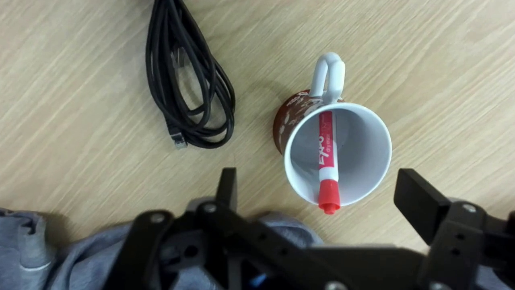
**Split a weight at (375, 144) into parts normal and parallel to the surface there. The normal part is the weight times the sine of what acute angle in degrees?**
approximately 5°

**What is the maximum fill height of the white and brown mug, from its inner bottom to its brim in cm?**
approximately 9 cm

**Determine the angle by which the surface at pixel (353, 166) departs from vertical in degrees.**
approximately 3°

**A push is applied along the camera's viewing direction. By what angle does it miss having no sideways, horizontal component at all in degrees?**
approximately 19°

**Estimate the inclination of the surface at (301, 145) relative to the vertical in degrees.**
approximately 85°

